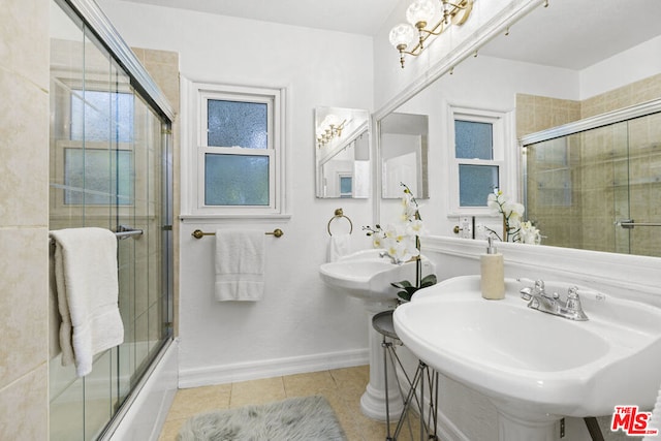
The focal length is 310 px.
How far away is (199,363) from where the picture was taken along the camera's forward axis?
6.38 ft

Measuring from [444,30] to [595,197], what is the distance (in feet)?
3.33

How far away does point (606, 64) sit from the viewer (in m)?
0.85

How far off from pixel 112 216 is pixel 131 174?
28cm

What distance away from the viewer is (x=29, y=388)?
1.82ft

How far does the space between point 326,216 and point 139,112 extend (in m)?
1.21

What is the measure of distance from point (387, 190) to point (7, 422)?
187 centimetres

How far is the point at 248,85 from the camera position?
2012 millimetres

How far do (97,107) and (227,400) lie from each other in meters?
1.60

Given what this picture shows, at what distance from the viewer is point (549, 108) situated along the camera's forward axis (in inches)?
39.3

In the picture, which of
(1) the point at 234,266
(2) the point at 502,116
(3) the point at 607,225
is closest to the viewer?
(3) the point at 607,225

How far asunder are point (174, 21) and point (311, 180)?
1285mm

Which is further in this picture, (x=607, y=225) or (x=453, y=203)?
(x=453, y=203)

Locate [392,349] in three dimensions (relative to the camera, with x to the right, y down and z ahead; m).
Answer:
(0.28, 0.57, 1.35)

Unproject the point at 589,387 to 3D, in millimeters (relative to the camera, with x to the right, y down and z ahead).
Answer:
(424, 275, 505)

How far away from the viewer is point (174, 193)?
1.90 m

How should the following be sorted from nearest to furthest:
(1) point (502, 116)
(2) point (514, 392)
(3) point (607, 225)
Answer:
(2) point (514, 392) → (3) point (607, 225) → (1) point (502, 116)

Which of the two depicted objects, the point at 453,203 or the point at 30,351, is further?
the point at 453,203

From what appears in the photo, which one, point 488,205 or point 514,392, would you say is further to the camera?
point 488,205

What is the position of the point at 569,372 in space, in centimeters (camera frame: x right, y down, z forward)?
(40, 25, 52)

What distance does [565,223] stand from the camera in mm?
936

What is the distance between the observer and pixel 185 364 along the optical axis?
193cm

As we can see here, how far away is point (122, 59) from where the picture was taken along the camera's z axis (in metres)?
1.18
